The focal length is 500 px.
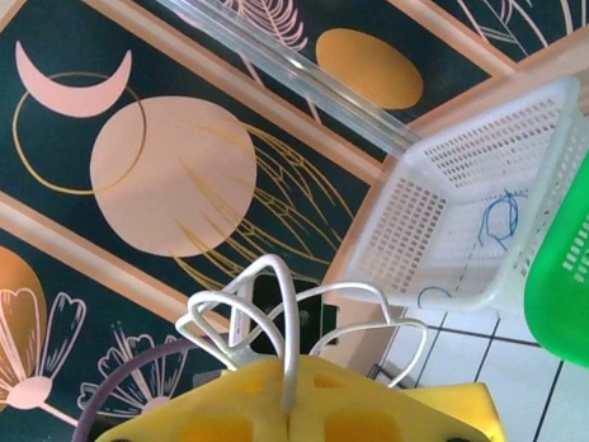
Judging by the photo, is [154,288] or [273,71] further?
[273,71]

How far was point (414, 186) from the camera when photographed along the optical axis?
78.9cm

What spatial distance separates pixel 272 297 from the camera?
27.2 centimetres

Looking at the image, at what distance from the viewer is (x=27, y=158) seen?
2.292ft

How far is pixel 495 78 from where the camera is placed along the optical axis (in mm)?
641

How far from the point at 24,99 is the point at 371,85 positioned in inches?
20.56

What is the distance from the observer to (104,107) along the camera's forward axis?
29.09 inches

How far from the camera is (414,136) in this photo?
0.850 m

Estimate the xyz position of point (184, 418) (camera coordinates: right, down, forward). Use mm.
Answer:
(-15, 28, 71)

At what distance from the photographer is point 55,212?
70.4 cm

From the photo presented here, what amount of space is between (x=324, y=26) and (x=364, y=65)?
0.087 m

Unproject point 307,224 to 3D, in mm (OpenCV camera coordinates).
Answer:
(21, 4, 818)

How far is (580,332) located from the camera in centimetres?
37.8

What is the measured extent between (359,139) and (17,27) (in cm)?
56.1

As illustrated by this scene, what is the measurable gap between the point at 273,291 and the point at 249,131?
566mm

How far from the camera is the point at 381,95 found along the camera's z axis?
80.2 centimetres

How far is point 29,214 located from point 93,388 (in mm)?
261

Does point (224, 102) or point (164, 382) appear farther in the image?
point (224, 102)

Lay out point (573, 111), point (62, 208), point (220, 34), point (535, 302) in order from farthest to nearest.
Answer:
1. point (220, 34)
2. point (62, 208)
3. point (573, 111)
4. point (535, 302)

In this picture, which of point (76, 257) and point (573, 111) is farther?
point (76, 257)

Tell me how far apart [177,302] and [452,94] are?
19.74 inches

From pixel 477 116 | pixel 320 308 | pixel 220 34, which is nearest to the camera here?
pixel 320 308

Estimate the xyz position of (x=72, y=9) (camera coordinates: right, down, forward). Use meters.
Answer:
(-0.338, -0.323, 0.736)
